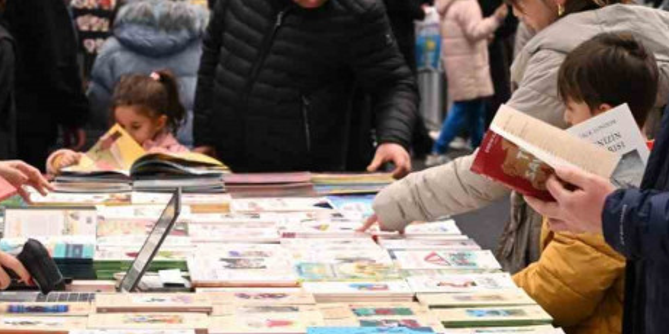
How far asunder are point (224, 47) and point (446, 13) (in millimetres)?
5655

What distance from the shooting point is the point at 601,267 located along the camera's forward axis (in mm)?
2910

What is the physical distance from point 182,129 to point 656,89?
367 centimetres

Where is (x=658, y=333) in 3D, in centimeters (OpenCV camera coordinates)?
(52, 27, 235)

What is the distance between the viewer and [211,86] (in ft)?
15.8

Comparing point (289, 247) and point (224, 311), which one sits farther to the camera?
point (289, 247)

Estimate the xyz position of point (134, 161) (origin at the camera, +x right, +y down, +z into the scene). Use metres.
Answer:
(-0.59, -0.02, 4.34)

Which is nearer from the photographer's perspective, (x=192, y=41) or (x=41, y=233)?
(x=41, y=233)

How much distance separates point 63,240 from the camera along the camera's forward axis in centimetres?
331

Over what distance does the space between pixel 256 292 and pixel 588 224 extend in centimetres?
80

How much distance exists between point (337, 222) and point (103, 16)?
6644 mm

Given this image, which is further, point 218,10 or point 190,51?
point 190,51

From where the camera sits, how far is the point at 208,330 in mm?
2587

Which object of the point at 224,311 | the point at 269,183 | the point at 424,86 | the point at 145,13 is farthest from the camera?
the point at 424,86

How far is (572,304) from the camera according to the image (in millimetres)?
2952

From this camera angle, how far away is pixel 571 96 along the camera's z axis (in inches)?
118

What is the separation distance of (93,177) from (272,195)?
0.55m

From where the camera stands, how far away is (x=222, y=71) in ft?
15.3

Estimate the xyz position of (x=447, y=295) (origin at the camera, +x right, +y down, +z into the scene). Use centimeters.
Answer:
(22, 25, 285)

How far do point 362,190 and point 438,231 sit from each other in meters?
0.54

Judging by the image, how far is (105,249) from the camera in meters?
3.24

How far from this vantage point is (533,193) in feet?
8.13

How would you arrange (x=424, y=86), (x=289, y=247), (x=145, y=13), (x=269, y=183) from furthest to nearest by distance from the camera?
(x=424, y=86) > (x=145, y=13) > (x=269, y=183) > (x=289, y=247)
